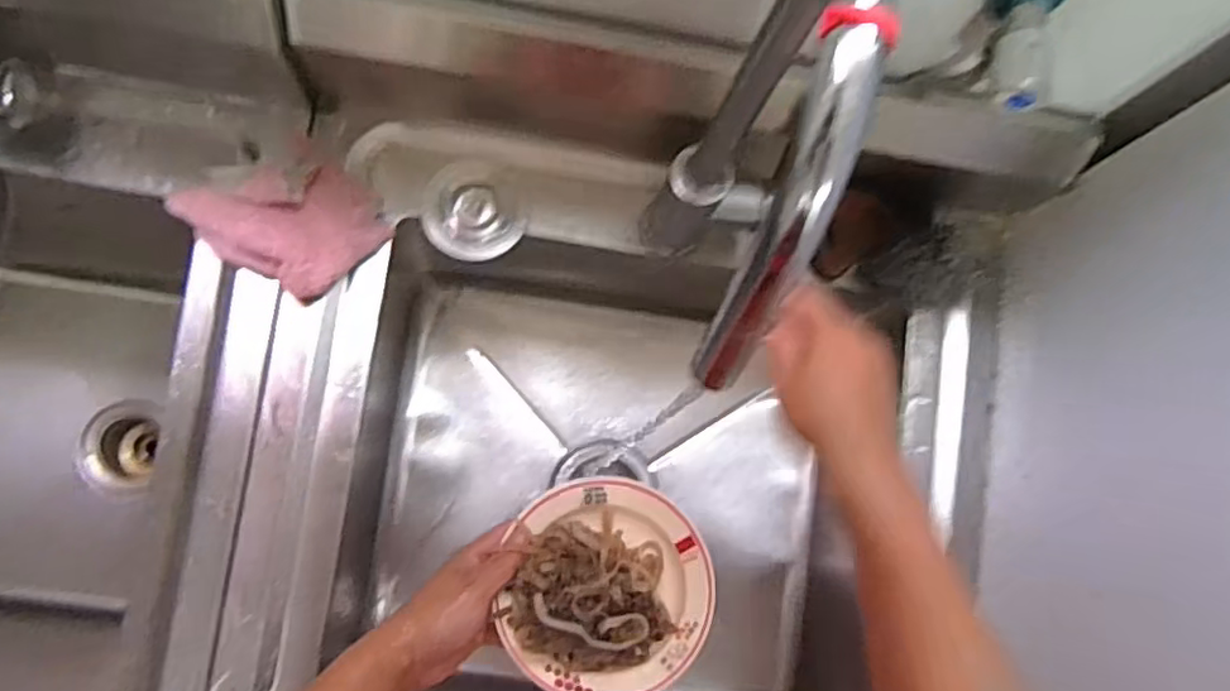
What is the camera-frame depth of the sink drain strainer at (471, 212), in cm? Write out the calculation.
Opposite edges: (419, 218), (523, 218)
Real size parallel to the image plane: about 8.7 cm
Size in pixels = 523 - 419 = 104 px
Focal length: about 760 px
Depth = focal length * real size / size in pixels = 760 * 8.7 / 104 = 63.6 cm
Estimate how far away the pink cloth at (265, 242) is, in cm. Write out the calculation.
Opposite edges: (168, 211), (380, 211)
Real size parallel to the image plane: about 16.8 cm
Size in pixels = 380 - 168 = 212 px
Depth = focal length * real size / size in pixels = 760 * 16.8 / 212 = 60.2 cm
